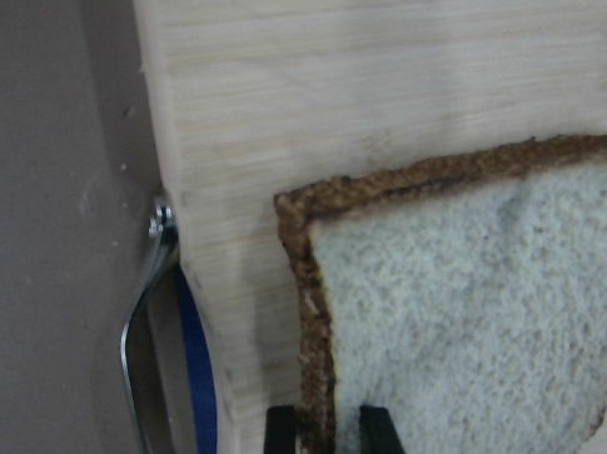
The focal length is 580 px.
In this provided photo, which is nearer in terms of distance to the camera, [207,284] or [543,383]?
[207,284]

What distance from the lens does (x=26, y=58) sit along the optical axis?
117mm

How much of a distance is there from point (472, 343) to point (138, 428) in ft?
0.31

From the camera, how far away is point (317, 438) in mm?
151

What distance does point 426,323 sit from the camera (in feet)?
0.49

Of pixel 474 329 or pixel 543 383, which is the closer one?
pixel 474 329

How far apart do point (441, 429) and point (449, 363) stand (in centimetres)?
2.2

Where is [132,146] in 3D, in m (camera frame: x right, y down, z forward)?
(-0.039, -0.018, 0.131)

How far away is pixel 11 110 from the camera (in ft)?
0.39

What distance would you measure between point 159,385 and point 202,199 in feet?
0.19

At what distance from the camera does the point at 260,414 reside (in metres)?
0.15

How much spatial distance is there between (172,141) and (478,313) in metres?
0.09

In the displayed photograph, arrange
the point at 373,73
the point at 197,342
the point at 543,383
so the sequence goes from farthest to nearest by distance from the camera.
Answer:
the point at 543,383 → the point at 197,342 → the point at 373,73

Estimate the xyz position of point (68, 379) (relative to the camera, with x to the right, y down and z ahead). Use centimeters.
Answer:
(-5.9, 3.9, 14.4)

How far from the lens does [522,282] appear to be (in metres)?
0.16

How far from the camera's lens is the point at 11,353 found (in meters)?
0.14

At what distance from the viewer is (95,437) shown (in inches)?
6.01

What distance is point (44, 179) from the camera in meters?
0.13

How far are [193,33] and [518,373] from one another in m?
0.13

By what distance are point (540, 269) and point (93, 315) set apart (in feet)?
0.39

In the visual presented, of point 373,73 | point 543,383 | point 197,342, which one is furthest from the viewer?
point 543,383

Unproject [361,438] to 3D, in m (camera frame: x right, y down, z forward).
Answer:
(0.015, 0.054, 0.150)
